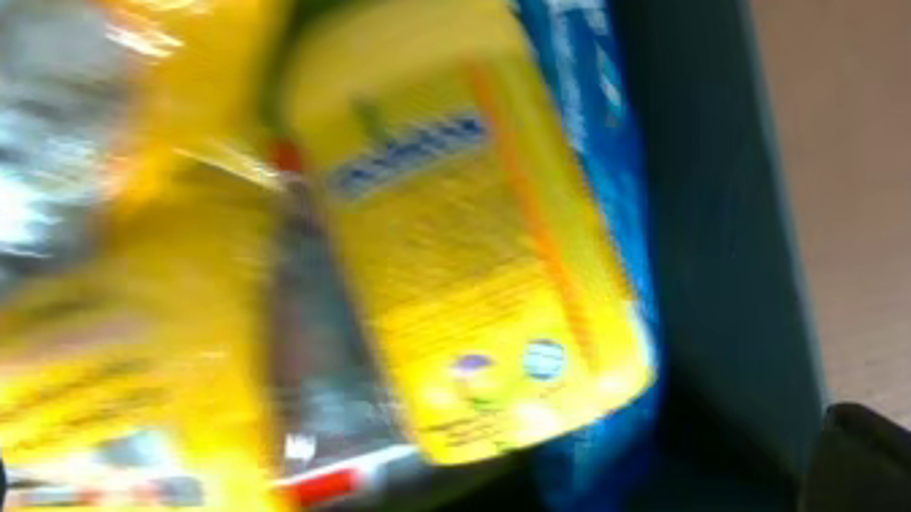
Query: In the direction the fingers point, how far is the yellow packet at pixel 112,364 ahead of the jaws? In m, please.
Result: 0.047 meters.
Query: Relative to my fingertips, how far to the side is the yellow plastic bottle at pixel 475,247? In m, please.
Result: 0.016 meters to the right.
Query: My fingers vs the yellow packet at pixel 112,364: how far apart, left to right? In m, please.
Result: 0.047 meters to the left.
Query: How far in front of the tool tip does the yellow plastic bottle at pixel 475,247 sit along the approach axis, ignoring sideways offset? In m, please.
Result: 0.067 meters.
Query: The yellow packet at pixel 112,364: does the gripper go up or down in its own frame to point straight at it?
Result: Down.
